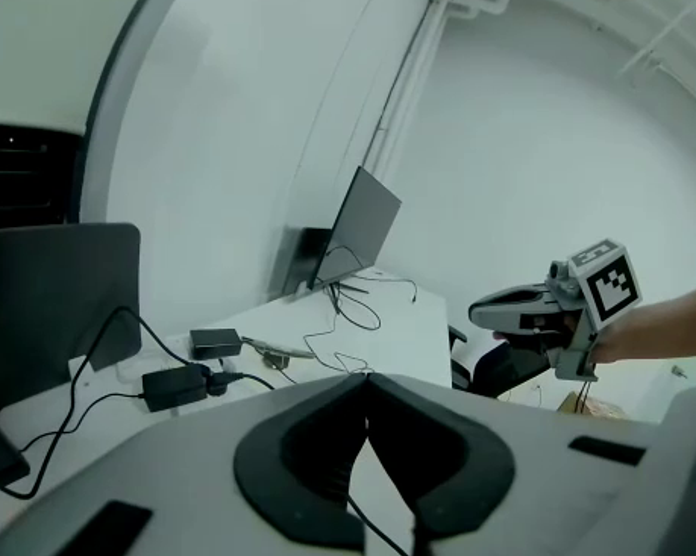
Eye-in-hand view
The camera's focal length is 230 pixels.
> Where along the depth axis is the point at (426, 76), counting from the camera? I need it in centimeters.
Estimated at 118.2 centimeters.
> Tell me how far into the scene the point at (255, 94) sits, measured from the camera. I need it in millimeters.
Roughly 418 millimeters.
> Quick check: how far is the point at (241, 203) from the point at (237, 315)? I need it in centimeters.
They're about 29.5 centimeters apart.
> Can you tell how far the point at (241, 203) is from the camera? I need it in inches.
21.9 inches from the camera.
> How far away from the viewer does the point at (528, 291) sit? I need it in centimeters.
Maybe 24.8 centimeters.
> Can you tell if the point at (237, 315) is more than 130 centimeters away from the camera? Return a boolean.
false
